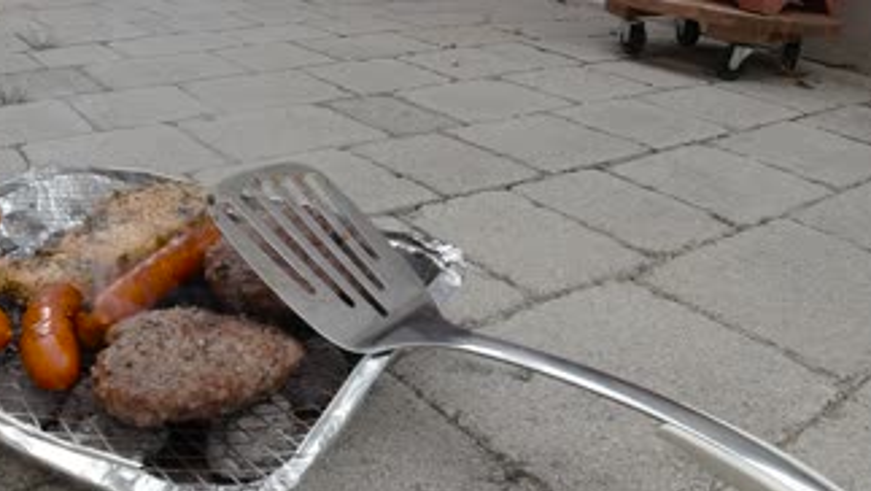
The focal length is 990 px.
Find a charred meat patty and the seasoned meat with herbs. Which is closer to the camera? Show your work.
Charred meat patty: at (190, 365), depth ≈ 44.0 cm
Seasoned meat with herbs: at (98, 244), depth ≈ 52.9 cm
Depths: 44.0 < 52.9
Answer: charred meat patty
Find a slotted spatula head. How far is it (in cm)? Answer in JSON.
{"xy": [319, 254], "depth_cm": 49.2}
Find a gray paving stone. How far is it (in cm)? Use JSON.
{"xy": [602, 430], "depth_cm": 52.1}
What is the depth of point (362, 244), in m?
0.51
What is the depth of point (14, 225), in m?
0.61
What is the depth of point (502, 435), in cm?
51.6
